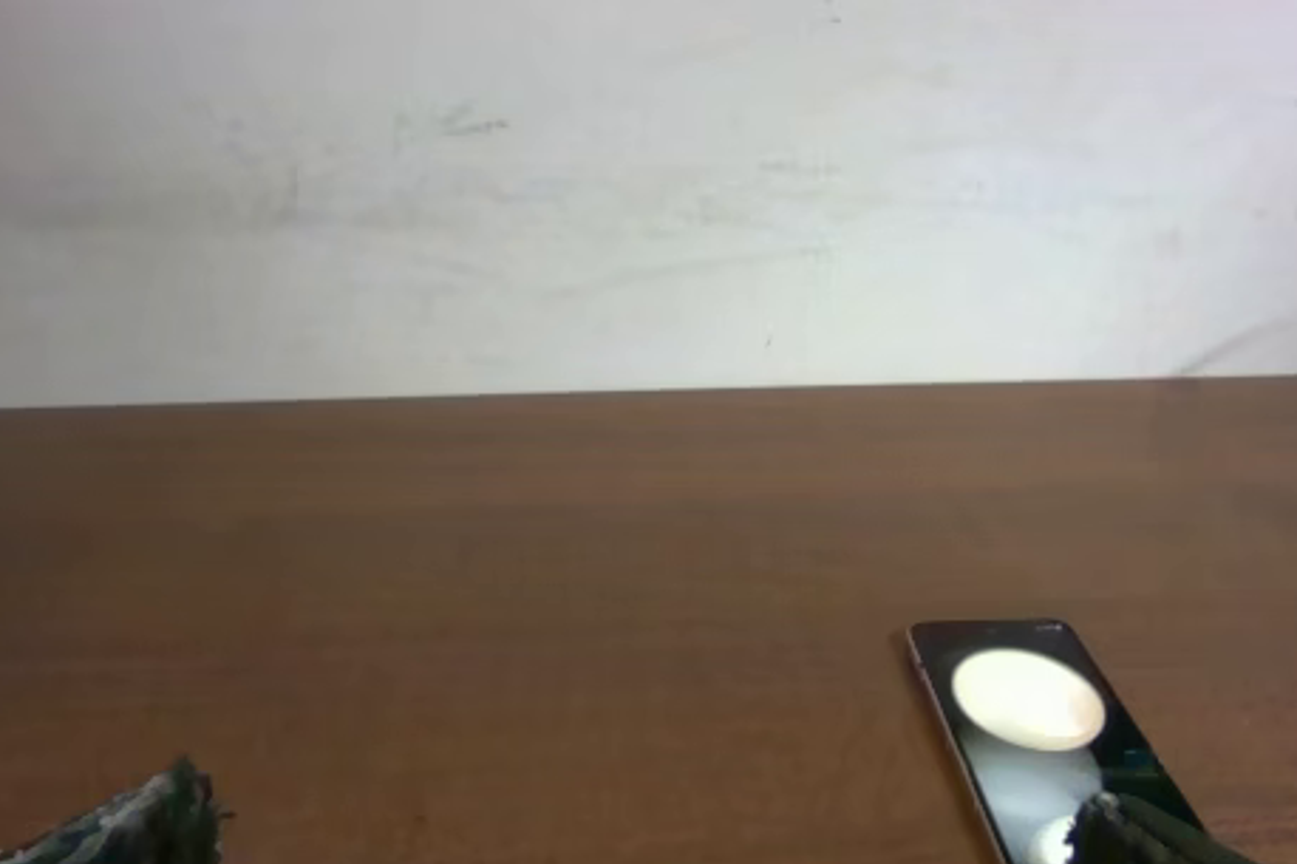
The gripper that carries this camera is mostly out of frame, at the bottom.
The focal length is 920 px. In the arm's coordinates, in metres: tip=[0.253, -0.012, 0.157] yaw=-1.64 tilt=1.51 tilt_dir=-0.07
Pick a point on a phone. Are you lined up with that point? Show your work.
Phone: at (1046, 740)
Where the gripper would land, going straight down: below the picture
Error right in the picture ~ 0.139 m
Error up in the picture ~ 0.182 m
Picture right, in the arm's axes = (cos(yaw), sin(yaw)) = (cos(-1.64), sin(-1.64)) = (-0.069, -0.998)
Picture up, in the arm's axes = (-sin(yaw), cos(yaw)) = (0.998, -0.069)
Move = error right * picture right + error up * picture up = 0.139 * (-0.069, -0.998) + 0.182 * (0.998, -0.069) = (0.172, -0.151) m
Goal = tip + move = (0.253, -0.012) + (0.172, -0.151) = (0.425, -0.163) m
Distance to move = sqrt(0.172**2 + (-0.151)**2) = 0.229 m
Lined up (within 0.02 m)? 0.229 >= 0.02, so no
